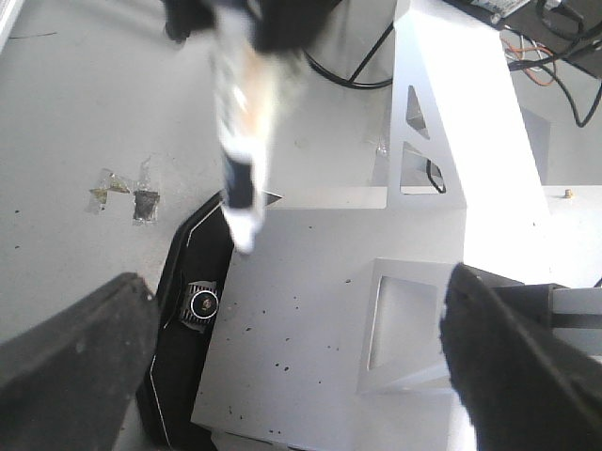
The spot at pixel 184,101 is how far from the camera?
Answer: 1097 millimetres.
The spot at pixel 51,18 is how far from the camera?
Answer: 1003 millimetres.
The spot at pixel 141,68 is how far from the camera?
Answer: 1067 millimetres.
